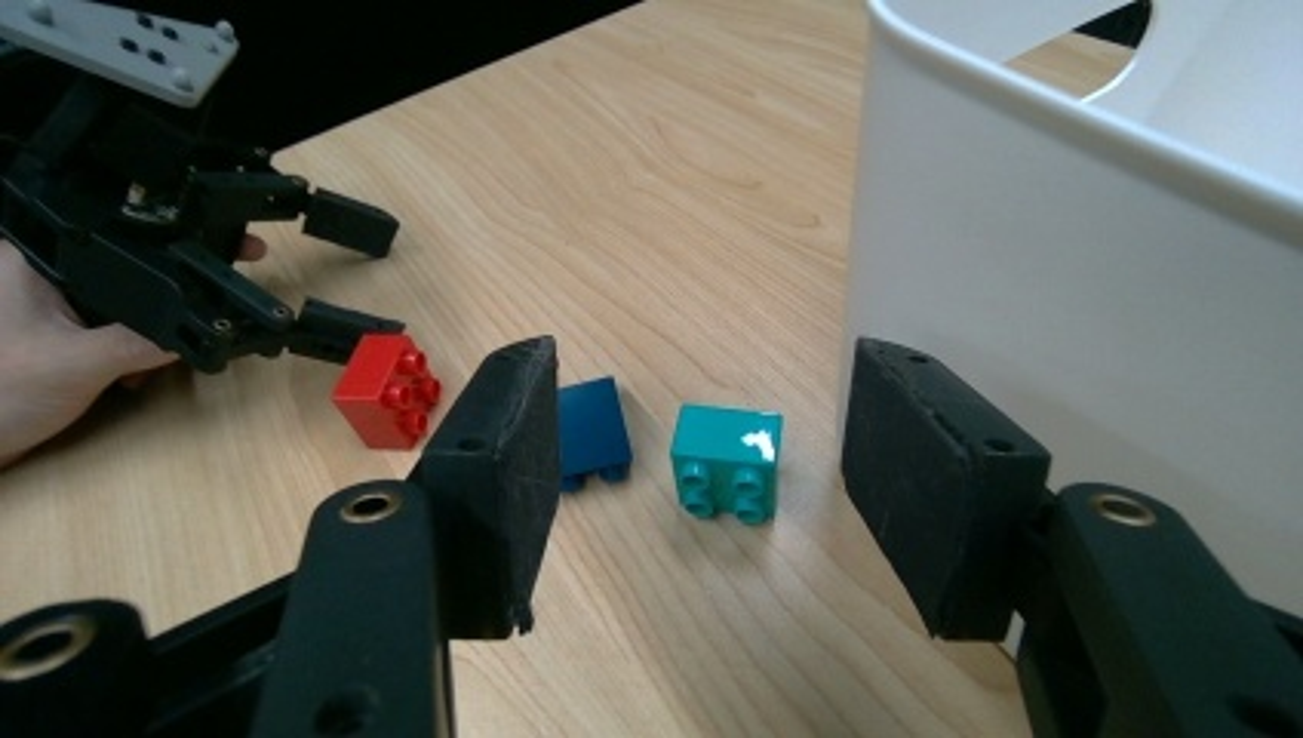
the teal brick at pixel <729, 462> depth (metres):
0.195
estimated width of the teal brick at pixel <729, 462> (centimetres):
3.0
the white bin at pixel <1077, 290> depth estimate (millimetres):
96
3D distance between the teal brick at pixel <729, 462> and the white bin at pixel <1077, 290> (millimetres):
113
